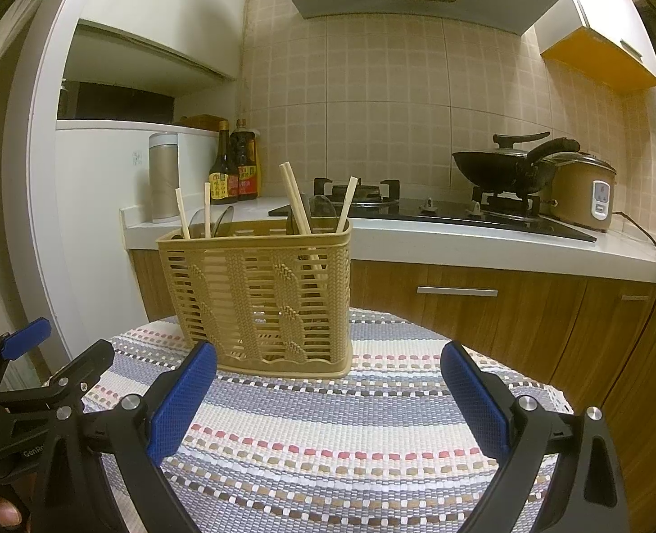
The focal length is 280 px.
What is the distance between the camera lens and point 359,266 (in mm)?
432

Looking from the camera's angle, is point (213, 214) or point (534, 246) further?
point (213, 214)

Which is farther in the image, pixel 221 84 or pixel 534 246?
pixel 221 84

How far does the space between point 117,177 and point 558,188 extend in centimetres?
126.6

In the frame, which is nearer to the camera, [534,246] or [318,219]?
[318,219]

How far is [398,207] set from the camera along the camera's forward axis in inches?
23.40

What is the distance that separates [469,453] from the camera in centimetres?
15.7

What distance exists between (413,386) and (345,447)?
3.67 inches

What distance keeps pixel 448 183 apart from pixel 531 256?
60.4 centimetres

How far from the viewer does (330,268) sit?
8.64 inches

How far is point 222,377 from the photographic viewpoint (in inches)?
10.22

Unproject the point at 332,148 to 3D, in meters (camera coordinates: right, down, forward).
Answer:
(0.017, -0.423, 0.934)

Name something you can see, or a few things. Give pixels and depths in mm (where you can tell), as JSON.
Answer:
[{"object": "wok", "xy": [507, 166], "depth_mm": 511}, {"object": "rice cooker", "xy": [583, 187]}]

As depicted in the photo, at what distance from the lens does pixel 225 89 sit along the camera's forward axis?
89.7cm

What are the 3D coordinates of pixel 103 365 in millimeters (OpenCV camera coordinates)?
(-134, 58, 117)

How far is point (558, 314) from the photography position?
390 mm

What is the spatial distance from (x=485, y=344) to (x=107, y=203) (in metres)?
0.82

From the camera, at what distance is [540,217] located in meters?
0.57
